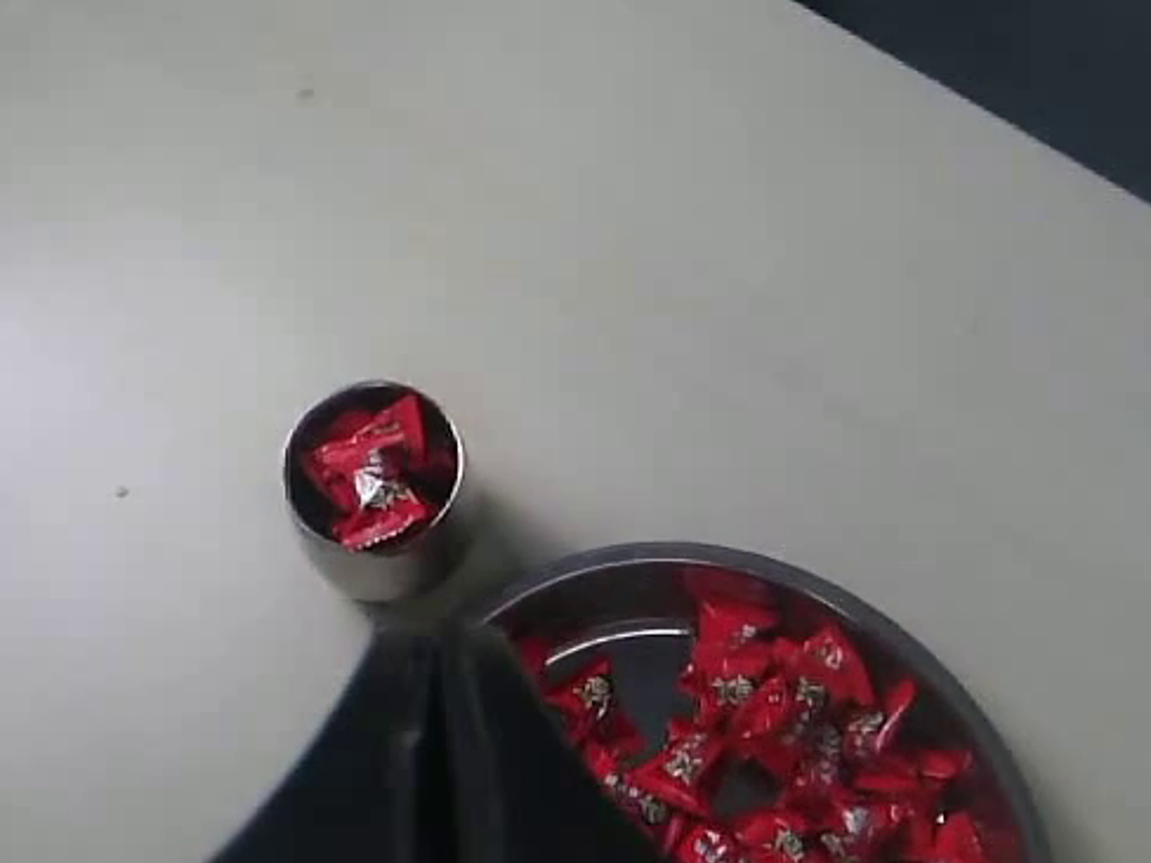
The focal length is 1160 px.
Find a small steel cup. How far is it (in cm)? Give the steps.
Location: (390, 571)
Edges: (371, 383), (380, 602)
Size in pixels = sqrt((380 - 371)^2 + (602 - 383)^2) = 219 px
Real size ≈ 8.3 cm
Distance from the camera = focal length * real size / size in pixels = 1160 * 8.3 / 219 = 44.0 cm
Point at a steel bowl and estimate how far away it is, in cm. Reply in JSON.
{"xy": [621, 602], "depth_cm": 44.8}
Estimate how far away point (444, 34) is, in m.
0.59
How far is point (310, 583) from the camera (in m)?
0.48
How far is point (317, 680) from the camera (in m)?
0.47
